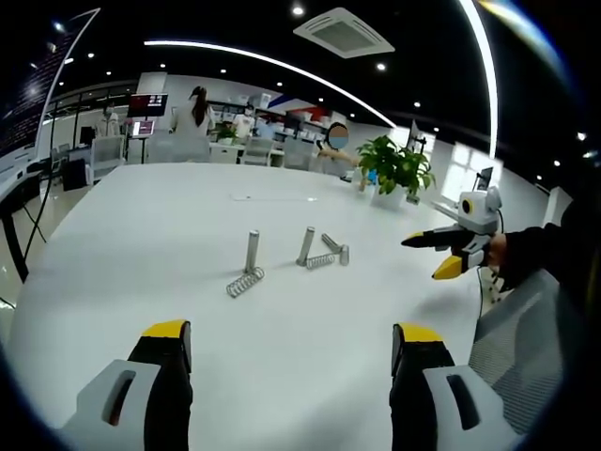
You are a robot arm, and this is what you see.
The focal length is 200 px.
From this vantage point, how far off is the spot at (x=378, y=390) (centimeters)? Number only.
12.3
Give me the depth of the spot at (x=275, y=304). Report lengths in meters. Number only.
0.206
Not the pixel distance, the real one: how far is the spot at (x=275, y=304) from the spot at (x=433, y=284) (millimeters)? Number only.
308
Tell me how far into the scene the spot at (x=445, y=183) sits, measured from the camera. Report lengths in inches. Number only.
162.7
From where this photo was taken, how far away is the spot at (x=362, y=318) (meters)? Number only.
0.210
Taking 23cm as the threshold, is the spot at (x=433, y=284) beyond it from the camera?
Yes.
